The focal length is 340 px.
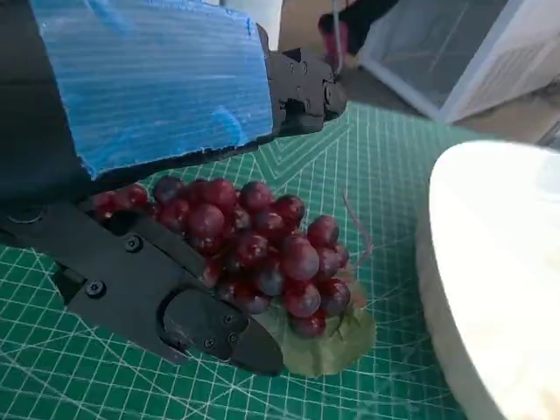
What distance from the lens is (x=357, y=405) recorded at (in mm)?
179

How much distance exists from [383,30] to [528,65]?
79.4cm

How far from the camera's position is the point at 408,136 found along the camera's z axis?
35.4 cm

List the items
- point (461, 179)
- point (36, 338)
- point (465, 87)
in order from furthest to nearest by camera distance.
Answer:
1. point (465, 87)
2. point (461, 179)
3. point (36, 338)

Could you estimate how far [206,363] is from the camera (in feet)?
0.59

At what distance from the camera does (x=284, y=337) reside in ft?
0.64

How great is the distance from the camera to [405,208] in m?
0.28

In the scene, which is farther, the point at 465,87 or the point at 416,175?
the point at 465,87

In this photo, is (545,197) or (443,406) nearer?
(443,406)

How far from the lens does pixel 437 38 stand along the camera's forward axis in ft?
5.61

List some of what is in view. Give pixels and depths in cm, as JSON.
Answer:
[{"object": "grapes", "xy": [263, 249], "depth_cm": 18.2}]

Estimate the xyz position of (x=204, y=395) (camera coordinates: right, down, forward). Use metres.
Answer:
(-0.037, 0.091, 0.170)

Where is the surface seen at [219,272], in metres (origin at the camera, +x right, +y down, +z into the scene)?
(-0.034, 0.034, 0.193)

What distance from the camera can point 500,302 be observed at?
0.774 ft

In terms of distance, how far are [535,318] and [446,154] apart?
12.8cm

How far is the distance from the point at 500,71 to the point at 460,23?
0.34 metres

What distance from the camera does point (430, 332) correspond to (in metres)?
0.19

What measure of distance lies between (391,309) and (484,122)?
2.10m
